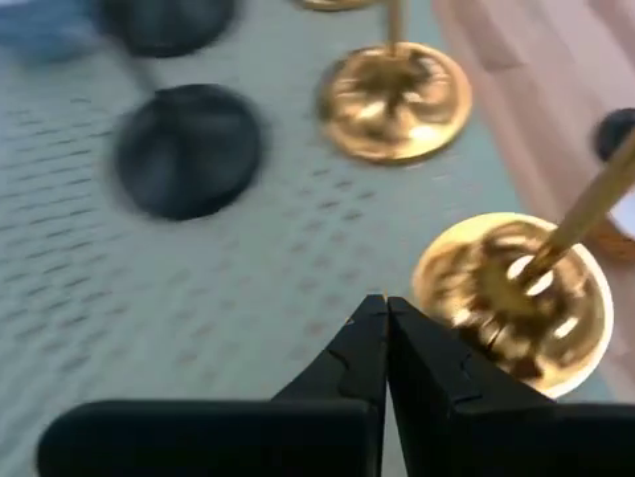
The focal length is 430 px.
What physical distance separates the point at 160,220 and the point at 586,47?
41.4 cm

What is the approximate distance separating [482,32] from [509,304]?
36.6 cm

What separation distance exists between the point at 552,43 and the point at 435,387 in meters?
0.440

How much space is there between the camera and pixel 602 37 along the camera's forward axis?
38.7 cm

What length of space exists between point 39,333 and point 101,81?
0.125 m

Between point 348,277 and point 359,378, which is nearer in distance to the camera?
point 359,378

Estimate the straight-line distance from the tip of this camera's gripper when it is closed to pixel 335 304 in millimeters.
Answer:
51

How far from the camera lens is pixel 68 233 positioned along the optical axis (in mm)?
183

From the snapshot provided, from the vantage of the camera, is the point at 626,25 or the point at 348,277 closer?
the point at 348,277

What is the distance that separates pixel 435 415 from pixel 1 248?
19.0 centimetres

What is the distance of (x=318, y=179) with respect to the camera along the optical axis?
18.1 cm

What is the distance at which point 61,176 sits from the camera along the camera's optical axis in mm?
196

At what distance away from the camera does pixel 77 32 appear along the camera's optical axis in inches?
8.47

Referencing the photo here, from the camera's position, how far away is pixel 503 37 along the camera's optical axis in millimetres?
400

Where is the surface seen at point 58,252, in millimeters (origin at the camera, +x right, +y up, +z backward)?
(-104, -6, -180)

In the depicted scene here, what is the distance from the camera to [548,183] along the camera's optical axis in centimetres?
33.0

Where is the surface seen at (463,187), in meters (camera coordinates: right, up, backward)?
(0.060, 0.021, -0.171)

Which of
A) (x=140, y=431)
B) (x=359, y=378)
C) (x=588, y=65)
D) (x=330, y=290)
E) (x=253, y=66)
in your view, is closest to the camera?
(x=140, y=431)

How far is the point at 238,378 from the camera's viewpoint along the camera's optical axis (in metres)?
0.150

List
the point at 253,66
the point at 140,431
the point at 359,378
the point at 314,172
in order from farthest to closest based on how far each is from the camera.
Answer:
1. the point at 253,66
2. the point at 314,172
3. the point at 359,378
4. the point at 140,431

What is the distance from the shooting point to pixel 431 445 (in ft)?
0.216

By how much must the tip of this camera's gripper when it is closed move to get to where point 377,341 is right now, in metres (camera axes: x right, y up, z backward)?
(-0.007, 0.000, 0.031)

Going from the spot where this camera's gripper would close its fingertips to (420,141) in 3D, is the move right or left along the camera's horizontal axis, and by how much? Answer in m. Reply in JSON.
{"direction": "right", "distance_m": 0.025}

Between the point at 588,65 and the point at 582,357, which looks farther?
the point at 588,65

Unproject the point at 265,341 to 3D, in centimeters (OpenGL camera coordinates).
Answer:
(-1.8, -3.7, -15.5)

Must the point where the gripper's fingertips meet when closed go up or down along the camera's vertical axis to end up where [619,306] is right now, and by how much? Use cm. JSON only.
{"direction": "down", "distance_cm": 2.9}

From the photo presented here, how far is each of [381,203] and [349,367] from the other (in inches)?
4.45
